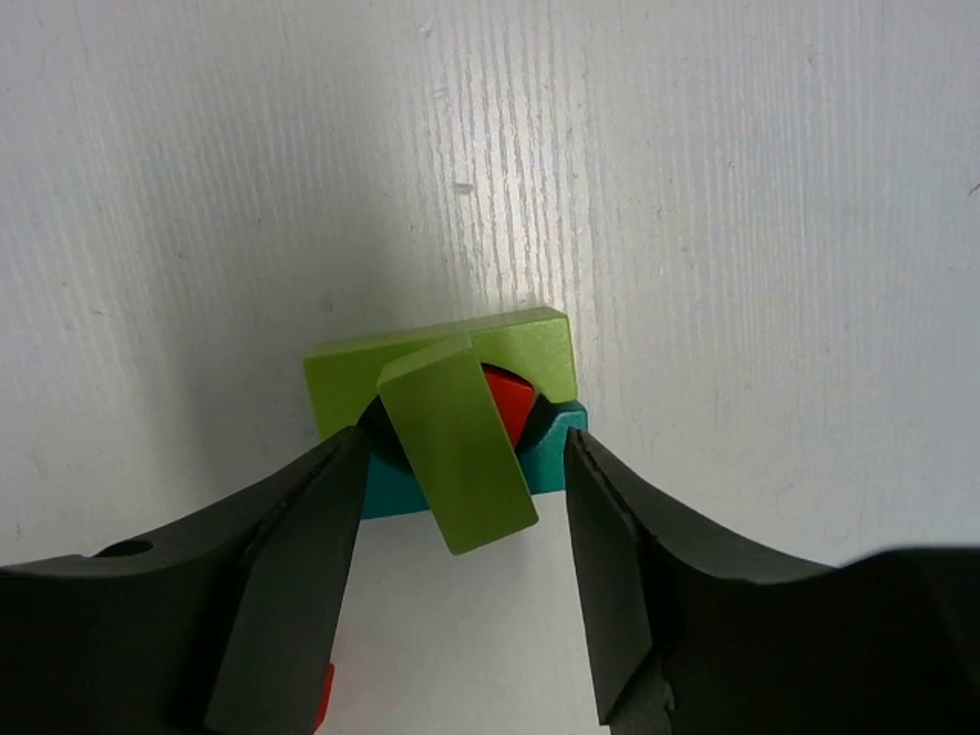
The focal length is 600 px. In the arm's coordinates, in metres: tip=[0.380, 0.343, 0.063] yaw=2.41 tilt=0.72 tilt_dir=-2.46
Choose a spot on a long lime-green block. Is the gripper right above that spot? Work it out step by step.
Long lime-green block: at (437, 398)
Spot straight below the gripper: (464, 442)
Offset right in the picture ≈ -0.007 m
Offset up in the picture ≈ 0.011 m
Picture right, in the arm's axes = (cos(yaw), sin(yaw)) = (cos(2.41), sin(2.41)) = (-0.744, 0.668)
Picture up, in the arm's axes = (-sin(yaw), cos(yaw)) = (-0.668, -0.744)
Move = offset right * picture right + offset up * picture up = -0.007 * (-0.744, 0.668) + 0.011 * (-0.668, -0.744) = (-0.002, -0.013) m
New position = tip + move = (0.380, 0.343) + (-0.002, -0.013) = (0.378, 0.330) m
Distance to move = sqrt((-0.002)^2 + (-0.013)^2) = 0.013 m
Lined up (within 0.02 m)? 0.013 < 0.02, so yes
